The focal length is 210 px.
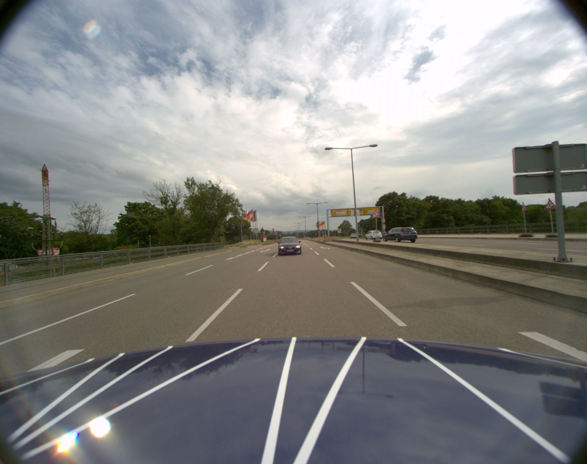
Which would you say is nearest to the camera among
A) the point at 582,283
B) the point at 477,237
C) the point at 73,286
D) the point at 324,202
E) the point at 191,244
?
the point at 582,283

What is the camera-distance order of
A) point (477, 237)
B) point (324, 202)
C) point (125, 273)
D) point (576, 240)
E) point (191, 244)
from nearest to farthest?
point (125, 273)
point (576, 240)
point (477, 237)
point (191, 244)
point (324, 202)

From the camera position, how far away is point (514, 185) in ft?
16.8

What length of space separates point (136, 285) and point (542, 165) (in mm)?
13593

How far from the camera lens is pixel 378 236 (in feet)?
106

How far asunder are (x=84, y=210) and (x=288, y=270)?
62679 mm

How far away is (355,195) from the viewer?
21817 millimetres

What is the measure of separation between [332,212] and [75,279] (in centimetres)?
4147

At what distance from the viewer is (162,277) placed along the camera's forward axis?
985 cm

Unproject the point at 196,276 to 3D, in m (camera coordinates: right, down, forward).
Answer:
(-4.52, 1.94, 9.50)

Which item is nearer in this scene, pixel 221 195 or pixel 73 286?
pixel 73 286

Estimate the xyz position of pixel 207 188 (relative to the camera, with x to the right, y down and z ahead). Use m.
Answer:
(-11.96, -6.26, 28.18)

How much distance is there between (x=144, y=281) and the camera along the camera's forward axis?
9.22 metres

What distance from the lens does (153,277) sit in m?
9.97

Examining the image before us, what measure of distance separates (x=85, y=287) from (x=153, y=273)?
3424 mm

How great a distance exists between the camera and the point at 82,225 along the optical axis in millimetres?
44650

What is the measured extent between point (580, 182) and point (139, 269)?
1829 centimetres

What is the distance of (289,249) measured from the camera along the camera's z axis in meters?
15.2

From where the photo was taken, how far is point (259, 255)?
18128 mm

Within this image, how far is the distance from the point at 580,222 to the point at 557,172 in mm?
20576

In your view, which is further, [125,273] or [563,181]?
[125,273]

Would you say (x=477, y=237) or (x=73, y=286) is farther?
(x=477, y=237)

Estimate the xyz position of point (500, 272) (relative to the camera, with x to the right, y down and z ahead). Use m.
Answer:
(6.02, 1.11, 6.03)
